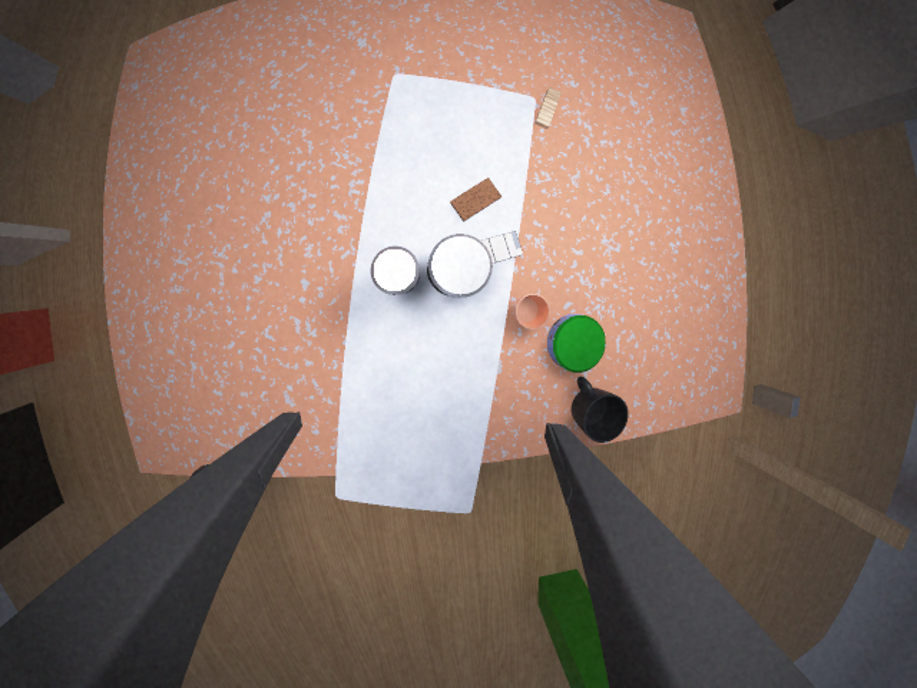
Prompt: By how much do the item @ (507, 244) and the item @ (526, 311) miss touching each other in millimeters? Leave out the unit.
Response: 56

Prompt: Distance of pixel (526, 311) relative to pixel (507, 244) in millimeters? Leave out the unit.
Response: 102

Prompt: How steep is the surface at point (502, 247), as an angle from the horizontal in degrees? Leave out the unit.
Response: 0

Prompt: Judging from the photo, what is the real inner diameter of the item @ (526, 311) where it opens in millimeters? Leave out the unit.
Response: 45

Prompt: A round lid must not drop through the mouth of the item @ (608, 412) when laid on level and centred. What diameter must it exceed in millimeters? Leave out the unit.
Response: 70

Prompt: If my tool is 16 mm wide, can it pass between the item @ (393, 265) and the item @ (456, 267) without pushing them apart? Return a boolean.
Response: false

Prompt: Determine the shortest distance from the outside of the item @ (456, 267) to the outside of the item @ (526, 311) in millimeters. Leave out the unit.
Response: 59

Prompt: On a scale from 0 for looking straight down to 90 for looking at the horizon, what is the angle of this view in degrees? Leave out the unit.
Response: 10

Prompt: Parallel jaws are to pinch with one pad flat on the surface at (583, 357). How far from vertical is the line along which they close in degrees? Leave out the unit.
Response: 0

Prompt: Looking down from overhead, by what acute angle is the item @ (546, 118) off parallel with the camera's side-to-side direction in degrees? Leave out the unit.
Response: 70

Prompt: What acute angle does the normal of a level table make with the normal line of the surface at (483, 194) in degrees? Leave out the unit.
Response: 0

